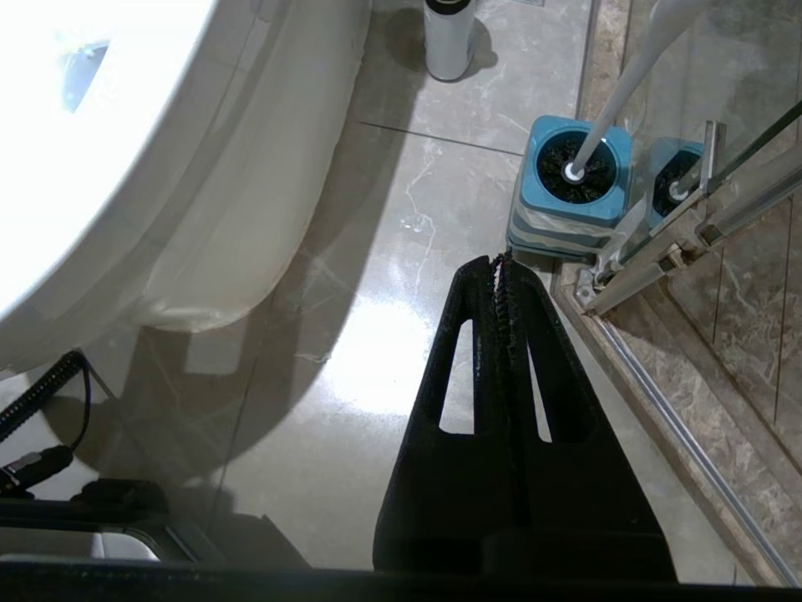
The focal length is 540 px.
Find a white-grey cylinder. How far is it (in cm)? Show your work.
Position in the image: (449, 38)
Opposite edges: (425, 40), (473, 40)
Apparent size = 473 − 425 = 48 px
True size ≈ 5.6 cm
Depth = focal length × true size / apparent size = 540 × 5.6 / 48 = 63.0 cm
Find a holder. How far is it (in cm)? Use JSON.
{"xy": [572, 209], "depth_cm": 49.7}
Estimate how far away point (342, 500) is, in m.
0.59
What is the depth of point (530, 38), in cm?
72.2
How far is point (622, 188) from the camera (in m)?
0.49
